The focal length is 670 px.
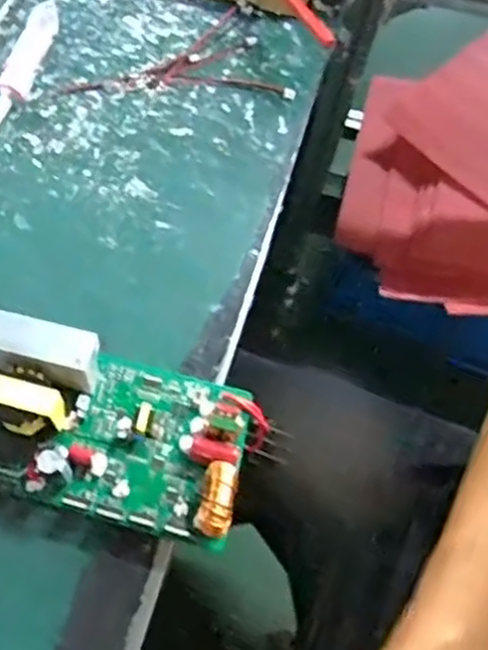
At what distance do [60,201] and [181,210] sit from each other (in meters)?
0.092

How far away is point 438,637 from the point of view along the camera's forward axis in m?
0.362

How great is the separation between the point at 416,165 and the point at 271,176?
0.651m

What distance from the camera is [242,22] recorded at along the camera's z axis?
57.0 cm

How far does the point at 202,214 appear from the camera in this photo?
0.494 meters

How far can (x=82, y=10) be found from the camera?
56.1 cm

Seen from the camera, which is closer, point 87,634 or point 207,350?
point 87,634

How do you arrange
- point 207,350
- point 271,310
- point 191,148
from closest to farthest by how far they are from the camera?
point 207,350, point 191,148, point 271,310

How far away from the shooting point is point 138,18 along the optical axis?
0.562 meters

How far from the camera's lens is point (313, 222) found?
4.305 ft

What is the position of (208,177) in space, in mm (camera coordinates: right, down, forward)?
(-28, -114, 506)

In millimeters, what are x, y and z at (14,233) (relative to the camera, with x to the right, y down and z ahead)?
(-167, -67, 468)

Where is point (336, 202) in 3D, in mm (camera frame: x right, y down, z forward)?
(174, -247, 1340)

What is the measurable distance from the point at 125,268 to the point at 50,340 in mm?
99

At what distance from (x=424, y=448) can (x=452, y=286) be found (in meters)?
0.393

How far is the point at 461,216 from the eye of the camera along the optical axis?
3.427ft

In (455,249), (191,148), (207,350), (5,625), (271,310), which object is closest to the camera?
(5,625)

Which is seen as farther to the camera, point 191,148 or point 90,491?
point 191,148

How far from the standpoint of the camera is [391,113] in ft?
3.658

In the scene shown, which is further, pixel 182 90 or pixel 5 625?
pixel 182 90

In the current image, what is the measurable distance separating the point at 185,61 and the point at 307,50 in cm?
10.5

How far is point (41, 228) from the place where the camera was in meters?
0.473

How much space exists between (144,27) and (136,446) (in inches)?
14.25
